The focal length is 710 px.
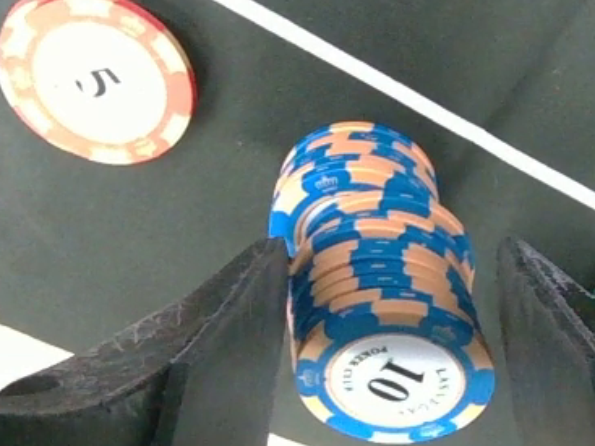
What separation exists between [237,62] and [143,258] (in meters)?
0.068

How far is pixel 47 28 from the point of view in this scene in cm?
15.0

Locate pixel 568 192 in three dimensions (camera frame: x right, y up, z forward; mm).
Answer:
(68, 8, 170)

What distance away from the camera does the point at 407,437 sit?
0.138 meters

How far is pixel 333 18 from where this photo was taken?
0.499 ft

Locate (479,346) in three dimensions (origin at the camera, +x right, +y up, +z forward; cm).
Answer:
(3.3, -2.2, 12.6)

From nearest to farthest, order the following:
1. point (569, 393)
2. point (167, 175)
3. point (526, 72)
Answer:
point (569, 393), point (526, 72), point (167, 175)

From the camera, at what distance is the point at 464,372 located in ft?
0.415

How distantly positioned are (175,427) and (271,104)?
0.104 metres

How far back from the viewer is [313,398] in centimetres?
13.2

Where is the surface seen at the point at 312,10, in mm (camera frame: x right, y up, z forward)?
(3, 46, 152)

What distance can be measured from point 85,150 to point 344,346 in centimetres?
8.0

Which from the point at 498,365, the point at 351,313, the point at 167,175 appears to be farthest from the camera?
the point at 498,365

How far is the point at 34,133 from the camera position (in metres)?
0.183

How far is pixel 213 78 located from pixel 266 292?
0.201 ft

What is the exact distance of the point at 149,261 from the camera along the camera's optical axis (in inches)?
8.02

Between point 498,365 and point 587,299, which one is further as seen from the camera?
point 498,365

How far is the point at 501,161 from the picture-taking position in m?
0.167

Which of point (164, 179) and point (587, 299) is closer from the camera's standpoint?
point (587, 299)

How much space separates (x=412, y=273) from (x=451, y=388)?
0.022 m

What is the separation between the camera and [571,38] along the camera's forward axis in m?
0.146

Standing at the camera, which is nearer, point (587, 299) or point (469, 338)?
point (587, 299)

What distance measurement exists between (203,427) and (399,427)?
0.059m
